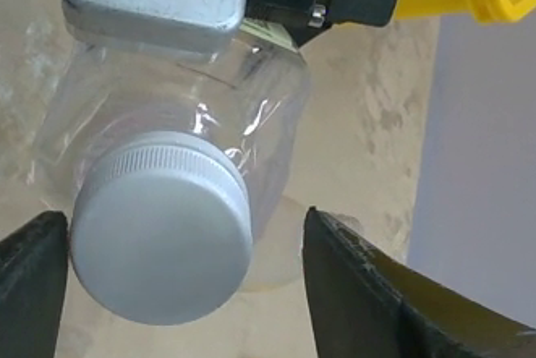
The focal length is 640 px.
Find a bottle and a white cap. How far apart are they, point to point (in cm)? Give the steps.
Bottle: at (164, 154), depth ≈ 13.4 cm
White cap: at (164, 216), depth ≈ 13.4 cm
Offset across the image ≈ 1.3 cm
Depth offset = 13.4 - 13.4 = 0.0 cm
Total distance = sqrt(offset across the image^2 + depth offset^2) = sqrt(1.3^2 + 0.0^2) = 1.3 cm
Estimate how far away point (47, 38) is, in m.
0.469
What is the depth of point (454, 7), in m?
0.447
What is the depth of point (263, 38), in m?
0.165
